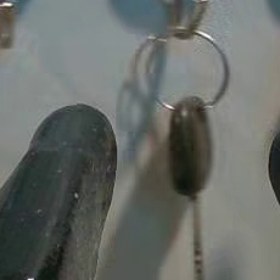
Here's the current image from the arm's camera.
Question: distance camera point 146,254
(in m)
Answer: 0.199 meters

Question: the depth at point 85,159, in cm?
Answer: 7.9 centimeters

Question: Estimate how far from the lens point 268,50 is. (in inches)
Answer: 7.6 inches

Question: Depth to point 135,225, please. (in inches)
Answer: 7.7 inches

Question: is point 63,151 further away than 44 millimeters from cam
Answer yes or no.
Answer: yes

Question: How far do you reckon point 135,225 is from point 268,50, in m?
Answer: 0.086 meters

